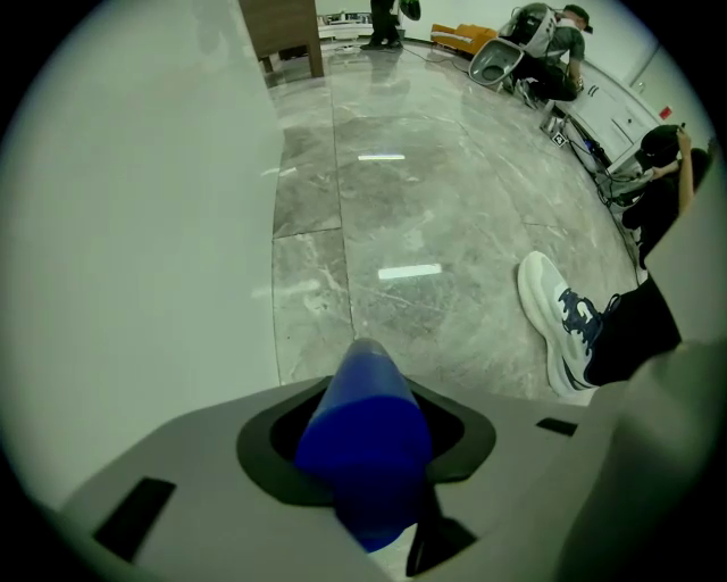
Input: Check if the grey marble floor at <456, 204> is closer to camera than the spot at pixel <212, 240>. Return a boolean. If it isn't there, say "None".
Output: False
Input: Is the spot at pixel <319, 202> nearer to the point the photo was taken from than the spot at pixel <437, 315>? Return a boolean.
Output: False
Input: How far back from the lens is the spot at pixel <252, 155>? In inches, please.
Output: 8 inches
